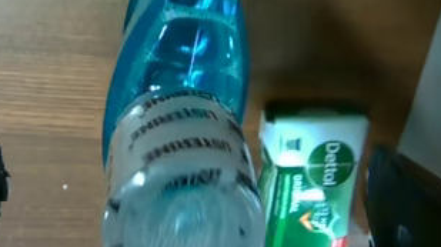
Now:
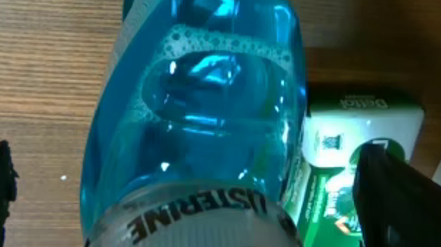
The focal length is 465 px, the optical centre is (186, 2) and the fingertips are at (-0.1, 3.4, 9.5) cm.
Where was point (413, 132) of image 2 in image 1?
[360, 135]
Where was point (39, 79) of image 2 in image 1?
[49, 95]
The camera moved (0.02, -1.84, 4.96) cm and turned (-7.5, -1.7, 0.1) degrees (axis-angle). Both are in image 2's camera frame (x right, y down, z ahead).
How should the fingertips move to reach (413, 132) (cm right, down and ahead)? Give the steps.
In image 1: (360, 135)
Lens distortion: small
Without the rotation = (360, 135) rotated by (7.5, 1.7, -0.1) degrees = (371, 72)
Shift in y = 72 - 132 = -60 px
Pixels from centre = 72 - 2 = 70 px
Depth = (focal length * move down - pixels from centre * move ahead) / shift = (465 * (-1.84) - 70 * 4.96) / (-60) = (-855.6 - 347.2) / (-60) = -1202.8 / (-60) = 20.0 cm
Right of the camera = (x - centre x) * depth / focal length = (413 - 186) * 20.0 / 465 = 9.8 cm
Down from the camera = (y - centre y) * depth / focal length = (132 - 2) * 20.0 / 465 = 5.6 cm
Offset = (right, down, depth) - fingertips = (9.8, 5.6, 20.0) - (-0.1, 3.4, 9.5) = (9.9, 2.2, 10.5) cm
Between the fingers? no
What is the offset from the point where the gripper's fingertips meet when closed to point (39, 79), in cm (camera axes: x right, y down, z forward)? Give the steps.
In image 1: (49, 95)
Lens distortion: small
Without the rotation = (49, 95) rotated by (7.5, 1.7, -0.1) degrees = (66, 33)
Shift in y = 33 - 79 = -46 px
Pixels from centre = 33 - 2 = 31 px
Depth = (focal length * move down - pixels from centre * move ahead) / shift = (465 * (-1.84) - 31 * 4.96) / (-46) = (-855.6 - 153.76) / (-46) = -1009.36 / (-46) = 21.9 cm
Right of the camera = (x - centre x) * depth / focal length = (39 - 186) * 21.9 / 465 = -6.9 cm
Down from the camera = (y - centre y) * depth / focal length = (79 - 2) * 21.9 / 465 = 3.6 cm
Offset = (right, down, depth) - fingertips = (-6.9, 3.6, 21.9) - (-0.1, 3.4, 9.5) = (-6.8, 0.2, 12.4) cm
Between the fingers? no
